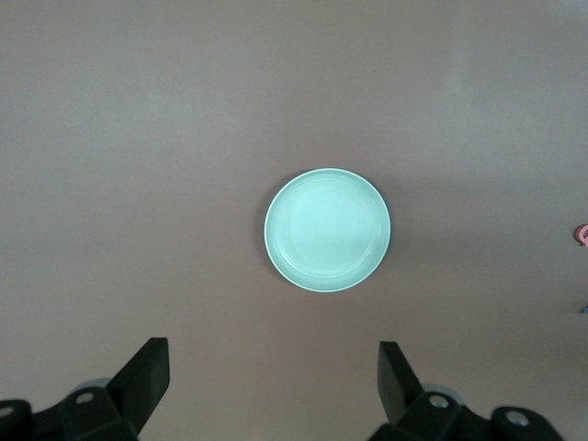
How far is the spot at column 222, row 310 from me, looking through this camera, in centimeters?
60.8 centimeters
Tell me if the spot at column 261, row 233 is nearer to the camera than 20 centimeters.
no
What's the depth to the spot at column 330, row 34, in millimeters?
530 millimeters
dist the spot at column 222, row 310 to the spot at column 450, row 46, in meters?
0.558 meters
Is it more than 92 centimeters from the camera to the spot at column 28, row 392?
no
